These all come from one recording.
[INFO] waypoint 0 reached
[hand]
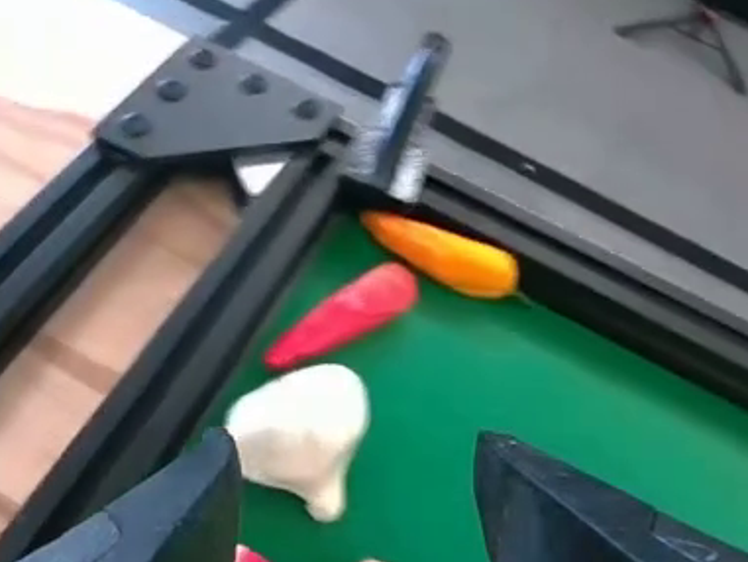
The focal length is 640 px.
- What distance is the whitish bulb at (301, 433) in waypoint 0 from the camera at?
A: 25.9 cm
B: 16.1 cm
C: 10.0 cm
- B
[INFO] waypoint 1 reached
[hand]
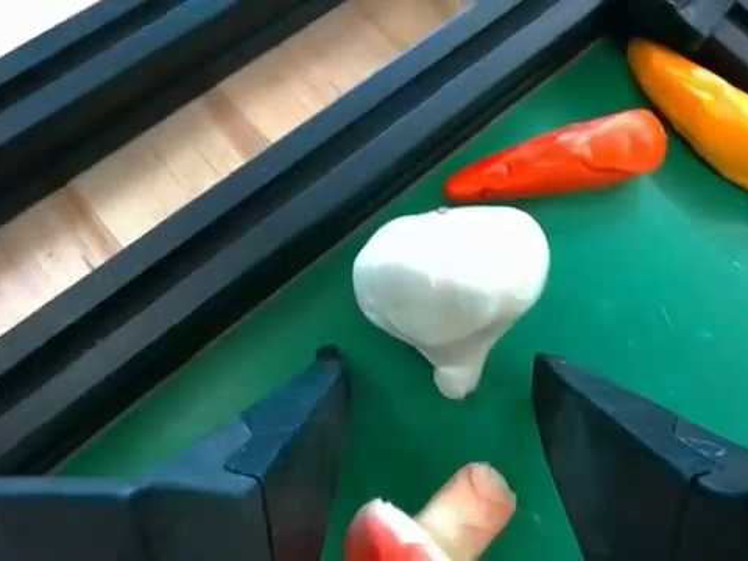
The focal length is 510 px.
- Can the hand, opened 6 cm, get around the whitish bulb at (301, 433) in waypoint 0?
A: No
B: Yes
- B
